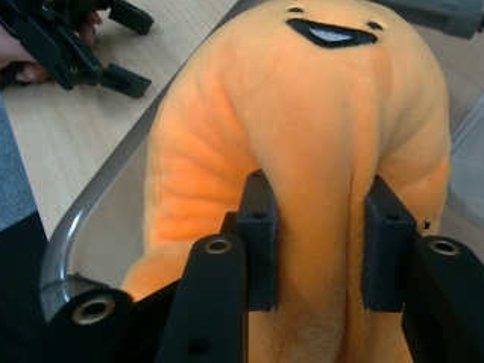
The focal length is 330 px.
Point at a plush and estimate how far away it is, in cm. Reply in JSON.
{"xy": [307, 101], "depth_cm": 8.6}
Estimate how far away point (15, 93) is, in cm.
32.9
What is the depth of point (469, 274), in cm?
6.2
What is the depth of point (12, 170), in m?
1.02
